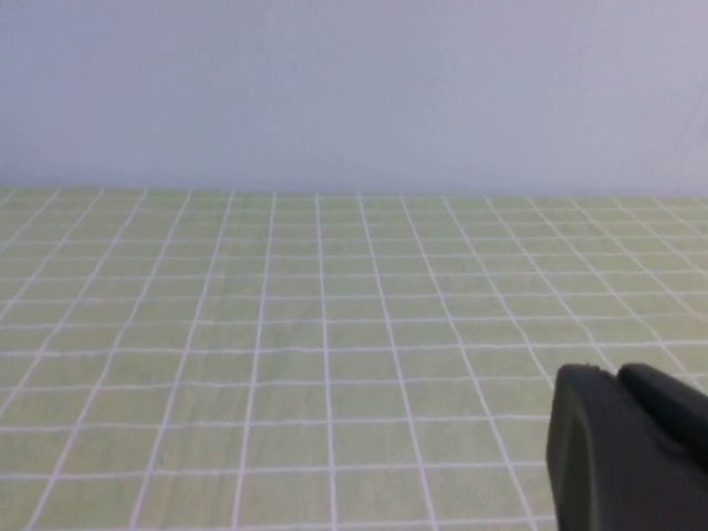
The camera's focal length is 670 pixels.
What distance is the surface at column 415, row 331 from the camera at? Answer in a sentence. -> From where the picture was taken, the surface at column 415, row 331 is about 48.7 cm away.
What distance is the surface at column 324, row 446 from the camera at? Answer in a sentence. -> From where the picture was taken, the surface at column 324, row 446 is about 37.4 cm away.
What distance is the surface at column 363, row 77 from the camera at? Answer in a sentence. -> From where the picture was taken, the surface at column 363, row 77 is about 69.4 cm away.
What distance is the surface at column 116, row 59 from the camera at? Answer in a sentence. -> From where the picture was taken, the surface at column 116, row 59 is about 67.5 cm away.
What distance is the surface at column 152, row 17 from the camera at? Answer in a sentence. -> From where the picture was taken, the surface at column 152, row 17 is about 65.4 cm away.
